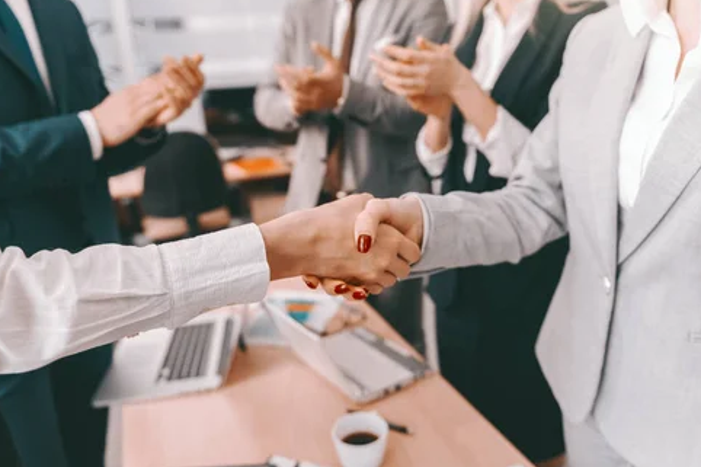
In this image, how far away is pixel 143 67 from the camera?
532cm

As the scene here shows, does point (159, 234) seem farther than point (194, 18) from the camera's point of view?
No

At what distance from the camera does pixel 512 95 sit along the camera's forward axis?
5.09 ft

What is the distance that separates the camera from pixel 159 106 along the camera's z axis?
5.15ft

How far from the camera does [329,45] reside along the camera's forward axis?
2.40 metres

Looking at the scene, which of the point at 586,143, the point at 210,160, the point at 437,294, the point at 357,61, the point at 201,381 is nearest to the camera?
the point at 586,143

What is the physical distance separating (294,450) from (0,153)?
898 mm

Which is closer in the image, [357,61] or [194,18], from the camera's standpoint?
[357,61]

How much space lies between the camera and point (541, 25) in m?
1.51

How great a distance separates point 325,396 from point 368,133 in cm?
121

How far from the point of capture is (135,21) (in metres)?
5.26

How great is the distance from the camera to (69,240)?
1.62 m

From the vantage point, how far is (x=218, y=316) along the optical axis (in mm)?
1694

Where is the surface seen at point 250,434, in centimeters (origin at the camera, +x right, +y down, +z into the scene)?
(-20, 40, 124)

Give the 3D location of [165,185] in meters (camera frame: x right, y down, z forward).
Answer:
(-1.06, -0.28, 3.53)

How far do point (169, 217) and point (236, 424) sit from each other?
2.52 meters

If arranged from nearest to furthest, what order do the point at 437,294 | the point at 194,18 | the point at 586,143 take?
the point at 586,143 < the point at 437,294 < the point at 194,18

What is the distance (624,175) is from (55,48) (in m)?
1.41

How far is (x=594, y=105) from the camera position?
104 cm

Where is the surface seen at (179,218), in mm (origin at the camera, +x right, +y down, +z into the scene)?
(-1028, -88, 3695)

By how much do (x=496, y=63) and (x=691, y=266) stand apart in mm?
972

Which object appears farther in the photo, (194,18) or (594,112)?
(194,18)

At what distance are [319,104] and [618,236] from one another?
135cm
